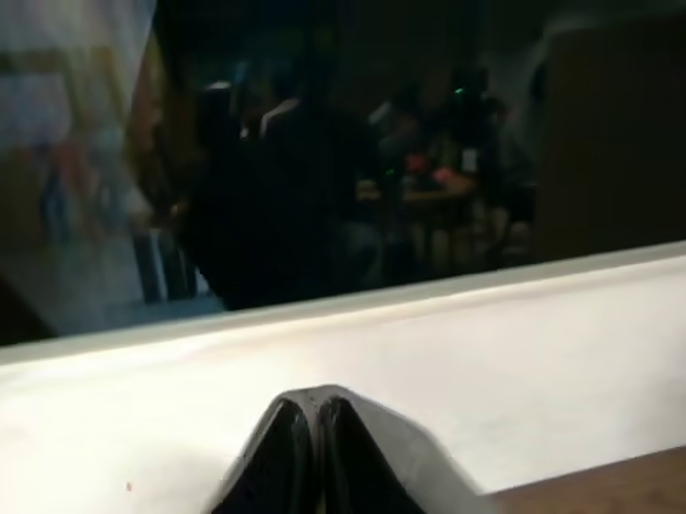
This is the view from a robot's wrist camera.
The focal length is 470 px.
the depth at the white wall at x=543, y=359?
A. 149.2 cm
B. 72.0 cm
B
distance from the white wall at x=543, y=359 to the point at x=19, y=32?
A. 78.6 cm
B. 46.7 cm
A
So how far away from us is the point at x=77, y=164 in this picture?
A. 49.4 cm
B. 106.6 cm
A
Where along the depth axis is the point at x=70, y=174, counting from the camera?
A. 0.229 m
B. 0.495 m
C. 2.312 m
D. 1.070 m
B
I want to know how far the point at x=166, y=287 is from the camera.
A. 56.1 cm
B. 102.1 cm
A
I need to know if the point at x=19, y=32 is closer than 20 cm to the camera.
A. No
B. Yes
A
